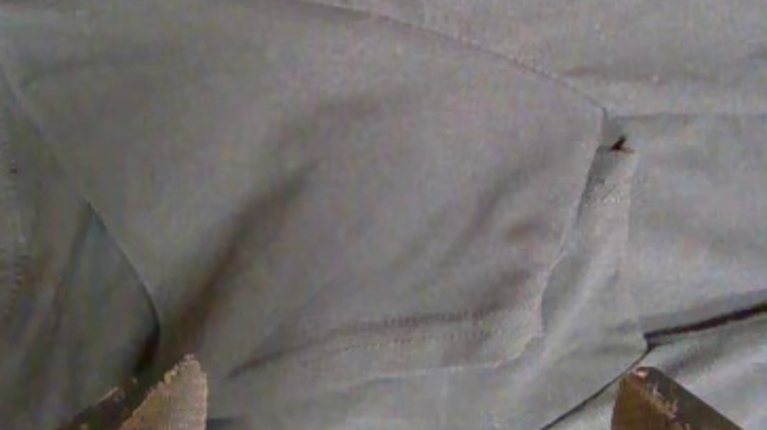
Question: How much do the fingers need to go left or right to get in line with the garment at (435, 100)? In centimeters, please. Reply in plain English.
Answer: The horizontal offset in the image from the tool tip to the garment is 0.7 cm right.

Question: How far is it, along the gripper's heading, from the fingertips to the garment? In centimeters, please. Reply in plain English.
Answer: The forward distance from the fingertips along the approach axis to the garment is 15.0 cm.

